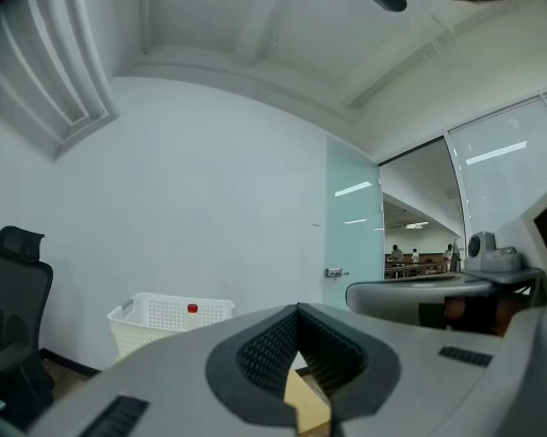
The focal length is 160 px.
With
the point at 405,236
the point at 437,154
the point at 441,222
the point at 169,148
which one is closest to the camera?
the point at 169,148

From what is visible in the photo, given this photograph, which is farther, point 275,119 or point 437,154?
point 437,154

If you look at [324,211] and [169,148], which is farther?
[324,211]

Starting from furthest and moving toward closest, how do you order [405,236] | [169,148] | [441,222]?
[405,236]
[441,222]
[169,148]

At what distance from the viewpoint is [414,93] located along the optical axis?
52.10 inches

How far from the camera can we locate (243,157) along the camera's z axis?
49.42 inches

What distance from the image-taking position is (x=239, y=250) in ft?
3.735

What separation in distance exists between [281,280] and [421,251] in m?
5.948

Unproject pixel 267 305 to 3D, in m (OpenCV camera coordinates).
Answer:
(-0.058, 0.663, 1.132)

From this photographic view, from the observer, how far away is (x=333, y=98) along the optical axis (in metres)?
1.975

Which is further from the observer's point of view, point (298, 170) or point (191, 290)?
point (298, 170)

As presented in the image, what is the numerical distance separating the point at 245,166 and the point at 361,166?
133.1 cm

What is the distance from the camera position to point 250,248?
1168 millimetres

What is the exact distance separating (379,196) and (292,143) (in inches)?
48.53

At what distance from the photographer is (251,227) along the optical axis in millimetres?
1197

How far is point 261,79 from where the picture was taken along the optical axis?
160.6 cm

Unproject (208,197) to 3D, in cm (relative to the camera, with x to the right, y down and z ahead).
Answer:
(-46.4, -15.1, 111.7)

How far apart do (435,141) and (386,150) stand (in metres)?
0.697

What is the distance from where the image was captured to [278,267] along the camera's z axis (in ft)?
3.996

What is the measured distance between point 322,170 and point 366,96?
70.77 inches

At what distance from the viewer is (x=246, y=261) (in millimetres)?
1142

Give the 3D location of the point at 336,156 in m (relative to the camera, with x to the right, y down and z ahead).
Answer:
(0.652, -0.662, 1.552)

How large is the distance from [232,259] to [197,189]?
0.550 metres
